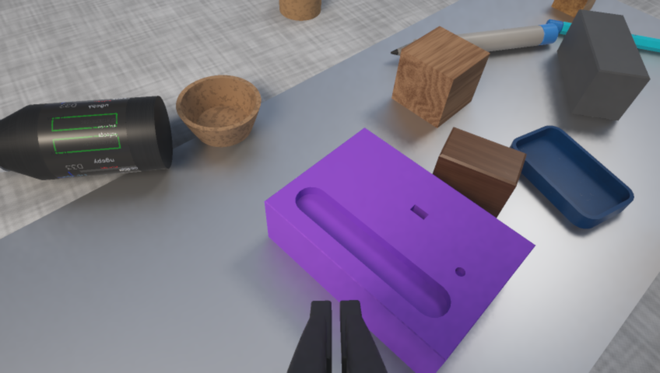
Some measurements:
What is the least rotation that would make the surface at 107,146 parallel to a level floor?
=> approx. 59°
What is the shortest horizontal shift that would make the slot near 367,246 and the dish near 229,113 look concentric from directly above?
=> approx. 14.3 cm
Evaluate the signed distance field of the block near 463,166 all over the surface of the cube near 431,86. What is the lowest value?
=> approx. 3.8 cm
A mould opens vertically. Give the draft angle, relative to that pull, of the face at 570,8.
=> approx. 0°
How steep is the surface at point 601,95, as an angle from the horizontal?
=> approx. 90°
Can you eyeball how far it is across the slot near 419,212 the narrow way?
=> approx. 0.5 cm
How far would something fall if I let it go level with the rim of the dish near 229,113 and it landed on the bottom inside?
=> approx. 1.9 cm
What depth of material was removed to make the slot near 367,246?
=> approx. 0.6 cm
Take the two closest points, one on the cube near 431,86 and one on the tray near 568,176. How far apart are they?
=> approx. 4.6 cm
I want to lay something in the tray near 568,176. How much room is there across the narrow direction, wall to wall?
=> approx. 3.9 cm
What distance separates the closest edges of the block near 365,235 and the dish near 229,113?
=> approx. 6.0 cm
